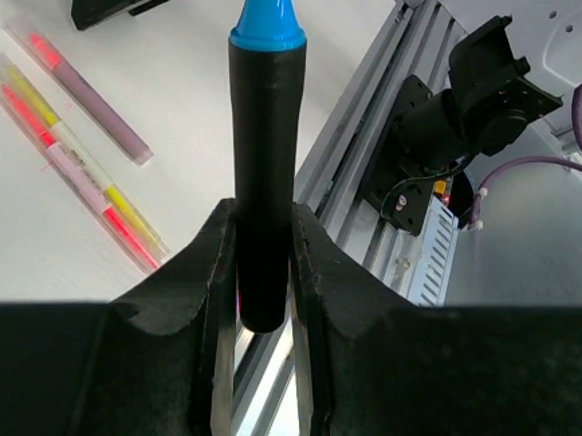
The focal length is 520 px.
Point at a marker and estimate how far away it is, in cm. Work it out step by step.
Location: (263, 160)
Opposite edges: (232, 118), (298, 118)
Span in pixels = 298 - 232 = 66 px
Actual span ≈ 1.4 cm
Distance = focal length * actual span / span in pixels = 520 * 1.4 / 66 = 11.0 cm
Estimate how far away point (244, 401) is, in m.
0.306
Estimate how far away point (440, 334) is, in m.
0.036
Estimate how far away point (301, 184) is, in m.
0.416
